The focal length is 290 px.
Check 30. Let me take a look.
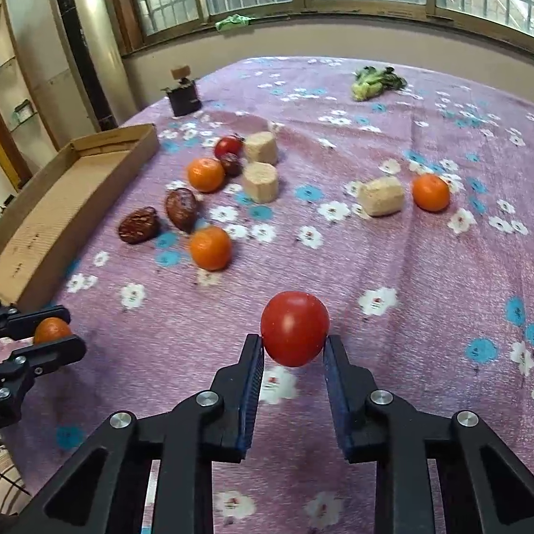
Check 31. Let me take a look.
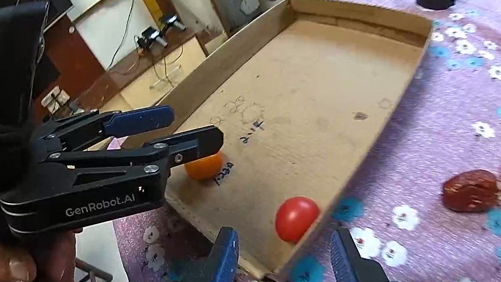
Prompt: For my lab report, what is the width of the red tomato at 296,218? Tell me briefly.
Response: Around 0.033 m, I'd say.

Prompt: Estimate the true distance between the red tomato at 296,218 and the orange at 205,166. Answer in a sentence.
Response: It's about 0.096 m.

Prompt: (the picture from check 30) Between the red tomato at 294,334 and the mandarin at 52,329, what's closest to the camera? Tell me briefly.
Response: Going with the red tomato.

